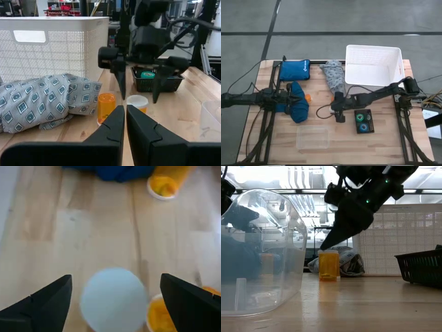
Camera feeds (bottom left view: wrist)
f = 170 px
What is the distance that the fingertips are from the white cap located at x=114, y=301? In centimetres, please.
The gap is 1.4 cm.

